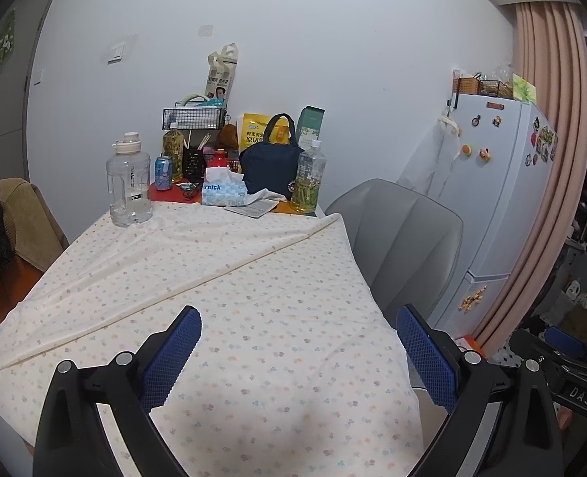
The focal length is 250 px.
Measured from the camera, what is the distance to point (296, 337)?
13.78 inches

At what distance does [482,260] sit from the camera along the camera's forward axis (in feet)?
2.867

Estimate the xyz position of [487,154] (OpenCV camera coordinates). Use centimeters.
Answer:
(87.8, -38.4, 80.8)

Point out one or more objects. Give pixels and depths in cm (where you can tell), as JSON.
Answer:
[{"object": "drink can", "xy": [162, 174], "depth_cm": 74.2}, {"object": "clear water jug", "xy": [127, 186]}, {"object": "navy bag", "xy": [272, 164], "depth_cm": 79.6}, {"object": "tissue box", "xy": [222, 190], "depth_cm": 70.2}, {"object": "flowered cloth", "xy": [225, 286], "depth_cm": 42.2}]

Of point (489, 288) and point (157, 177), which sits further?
point (489, 288)

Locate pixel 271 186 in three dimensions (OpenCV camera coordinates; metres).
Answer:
(-0.076, -0.178, 0.823)

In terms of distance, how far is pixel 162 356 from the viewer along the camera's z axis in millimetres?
71

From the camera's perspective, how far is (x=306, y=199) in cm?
78.4

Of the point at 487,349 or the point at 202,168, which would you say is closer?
the point at 202,168

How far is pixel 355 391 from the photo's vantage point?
274 mm

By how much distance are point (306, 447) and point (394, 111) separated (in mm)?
1333

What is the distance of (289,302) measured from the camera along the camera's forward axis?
416 mm

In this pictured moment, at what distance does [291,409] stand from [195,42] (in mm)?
1302

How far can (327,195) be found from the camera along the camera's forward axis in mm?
1247

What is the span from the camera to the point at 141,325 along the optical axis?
0.299 meters

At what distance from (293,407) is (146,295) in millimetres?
280

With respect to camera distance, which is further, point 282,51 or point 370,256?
point 282,51

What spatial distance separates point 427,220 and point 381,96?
75.1 cm
